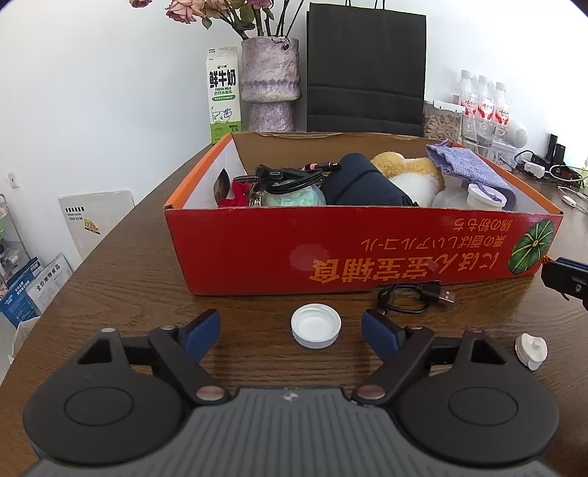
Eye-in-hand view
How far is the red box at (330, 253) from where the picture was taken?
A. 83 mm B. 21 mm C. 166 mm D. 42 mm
C.
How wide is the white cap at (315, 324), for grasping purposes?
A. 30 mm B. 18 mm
A.
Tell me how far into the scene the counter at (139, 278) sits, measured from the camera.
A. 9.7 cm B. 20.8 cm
B.
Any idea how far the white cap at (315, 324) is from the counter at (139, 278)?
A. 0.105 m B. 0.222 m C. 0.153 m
C.
